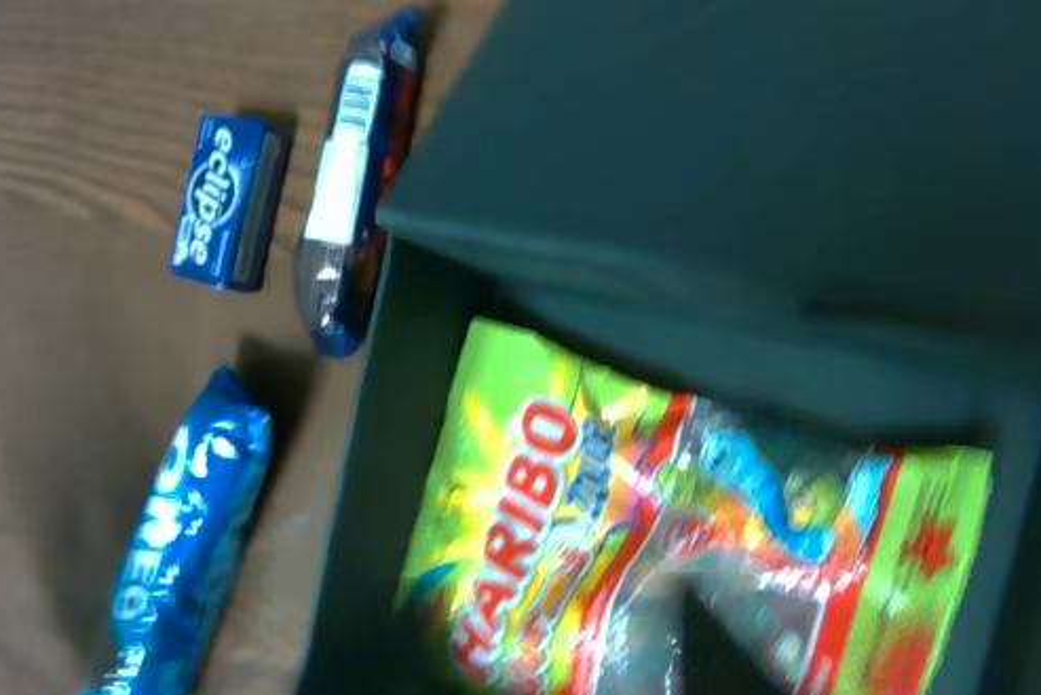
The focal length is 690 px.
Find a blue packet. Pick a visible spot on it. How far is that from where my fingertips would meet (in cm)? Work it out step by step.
Where the fingertips would meet: pixel (539, 628), depth ≈ 9.5 cm
Blue packet: pixel (178, 571), depth ≈ 29.0 cm
Ahead = object depth − fingertip depth = 29.0 − 9.5 = 19.5 cm
Right of the fingertips ≈ -15.4 cm
Down from the fingertips ≈ 4.8 cm
Straight-line distance = √(ahead² + right² + down²) = √(19.5² + (-15.4)² + 4.8²) = 25.3 cm
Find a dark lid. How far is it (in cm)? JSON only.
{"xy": [868, 165], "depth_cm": 17.3}
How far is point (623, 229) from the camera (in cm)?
18.0
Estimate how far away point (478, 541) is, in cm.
25.1
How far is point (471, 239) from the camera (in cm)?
19.2
